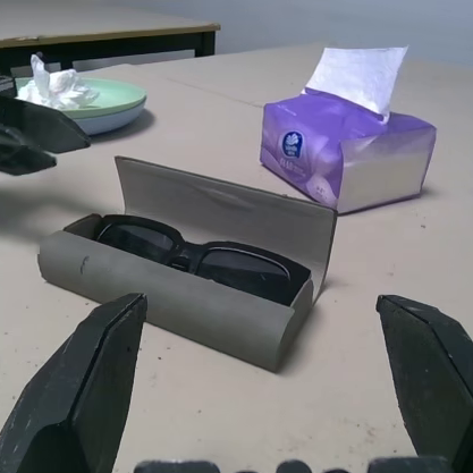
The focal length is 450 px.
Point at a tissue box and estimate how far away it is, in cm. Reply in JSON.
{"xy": [351, 159], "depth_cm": 33.3}
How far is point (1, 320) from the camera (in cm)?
23.6
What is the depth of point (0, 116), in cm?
30.7
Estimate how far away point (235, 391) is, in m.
0.203
